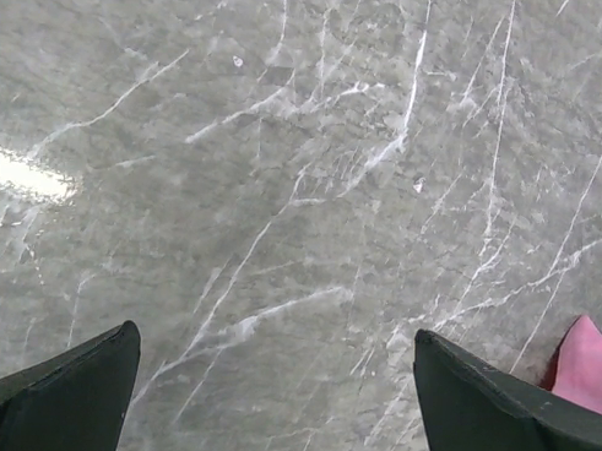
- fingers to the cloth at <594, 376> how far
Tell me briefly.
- The gap is 43.4 cm.
